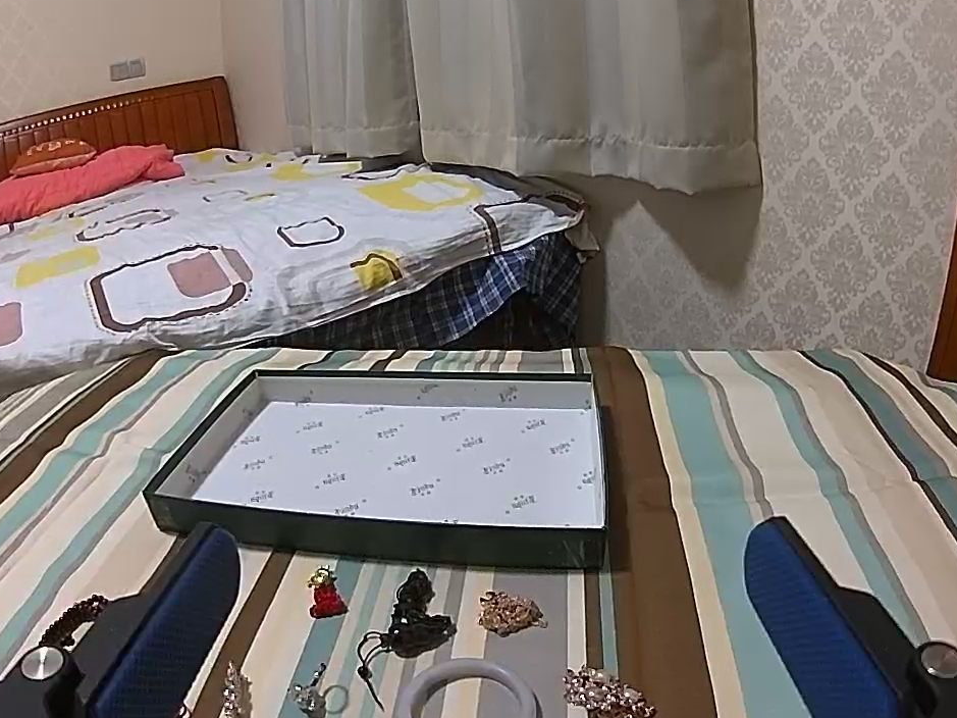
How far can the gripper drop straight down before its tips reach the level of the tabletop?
around 196 millimeters
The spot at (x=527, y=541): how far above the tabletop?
around 24 millimeters
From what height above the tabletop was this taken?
around 284 millimeters
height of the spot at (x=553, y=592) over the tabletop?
around 0 millimeters
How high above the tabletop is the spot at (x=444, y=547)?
around 16 millimeters
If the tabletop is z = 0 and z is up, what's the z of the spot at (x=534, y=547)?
around 19 millimeters
